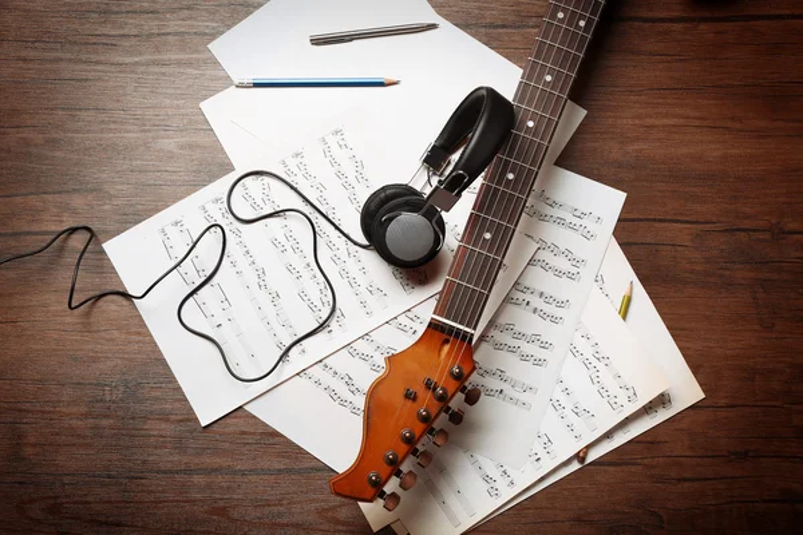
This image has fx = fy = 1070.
To grasp the yellow pencil at [624, 317], what opening width is needed? In cm, please. -> Approximately 0.6 cm.
I'm curious how long the silver pen is. In cm, please. -> Approximately 13.5 cm.
How long is the yellow pencil at [624, 317] in actual size? In cm, please. -> Approximately 19.2 cm.
Judging by the image, how wide do you think the silver pen is? In cm, please. -> Approximately 1.0 cm.
Please, the length of the black headphones? In cm, please. -> Approximately 19.5 cm.
Can you measure the silver pen at [370, 34] to the black headphones at [422, 216]? In cm, please. -> Approximately 22.3 cm.
If you measured the blue pencil at [316, 82] with a tape, what would you get along its longest side? In cm, please. -> Approximately 17.1 cm.
